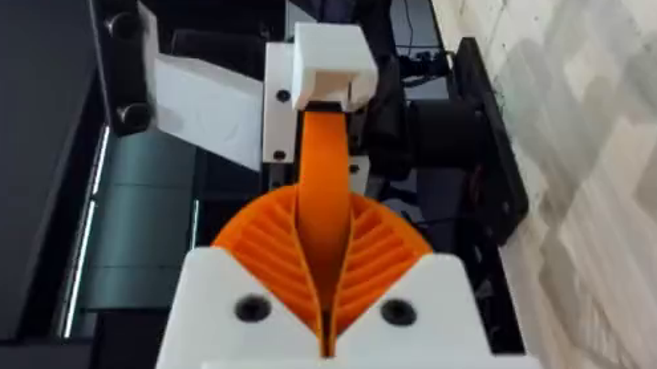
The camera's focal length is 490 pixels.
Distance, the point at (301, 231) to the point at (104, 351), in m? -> It's about 1.554 m.
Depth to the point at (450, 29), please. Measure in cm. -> Roughly 54.7 cm.
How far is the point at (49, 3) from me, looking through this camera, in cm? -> 247.4 cm.
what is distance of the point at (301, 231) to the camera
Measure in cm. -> Approximately 14.6 cm.
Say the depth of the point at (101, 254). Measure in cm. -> Roughly 301.1 cm from the viewpoint.
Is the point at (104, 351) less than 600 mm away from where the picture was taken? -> No
